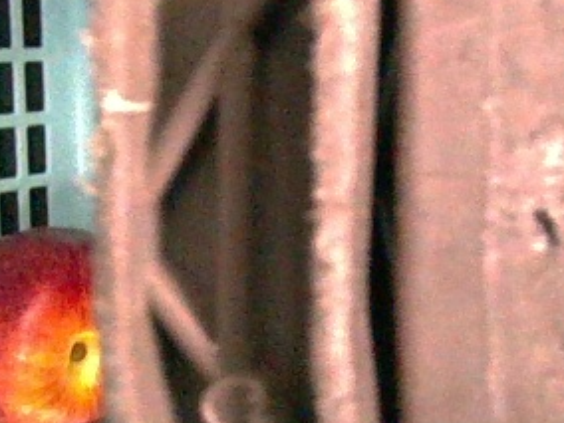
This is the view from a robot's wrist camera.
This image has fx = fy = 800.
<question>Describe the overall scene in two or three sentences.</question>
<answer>A rough, pinkish-brown structure with diagonal braces and dark gaps fills most of the close-up view. On the left, part of a red and yellow round fruit shows in front of a light blue crate or basket with rectangular openings.</answer>
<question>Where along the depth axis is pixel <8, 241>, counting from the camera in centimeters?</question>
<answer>Roughly 33.1 cm.</answer>
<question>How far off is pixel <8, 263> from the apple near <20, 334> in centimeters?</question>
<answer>Roughly 3.0 cm.</answer>
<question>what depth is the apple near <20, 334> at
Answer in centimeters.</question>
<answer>Roughly 30.7 cm.</answer>
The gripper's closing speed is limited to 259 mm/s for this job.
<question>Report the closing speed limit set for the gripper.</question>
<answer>259 mm/s</answer>
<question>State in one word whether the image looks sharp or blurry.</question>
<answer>Blurry</answer>
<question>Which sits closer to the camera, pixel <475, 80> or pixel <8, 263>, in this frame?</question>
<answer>Pixel <475, 80>.</answer>
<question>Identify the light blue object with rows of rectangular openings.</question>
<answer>It looks like the side of a plastic basket or crate.</answer>
